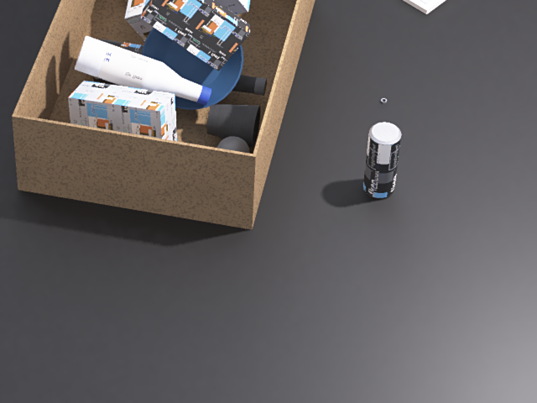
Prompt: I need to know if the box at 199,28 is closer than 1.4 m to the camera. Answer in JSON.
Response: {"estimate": false}

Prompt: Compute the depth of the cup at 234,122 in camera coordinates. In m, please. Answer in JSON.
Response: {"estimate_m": 3.12}

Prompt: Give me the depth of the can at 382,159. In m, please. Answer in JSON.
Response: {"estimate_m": 3.02}

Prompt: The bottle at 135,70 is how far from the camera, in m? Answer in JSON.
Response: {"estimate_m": 3.09}

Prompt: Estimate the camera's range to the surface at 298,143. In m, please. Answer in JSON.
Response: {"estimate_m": 3.18}

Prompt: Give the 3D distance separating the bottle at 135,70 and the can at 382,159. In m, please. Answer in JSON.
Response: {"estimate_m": 0.44}

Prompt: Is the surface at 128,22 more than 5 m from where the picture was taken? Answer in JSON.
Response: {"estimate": false}

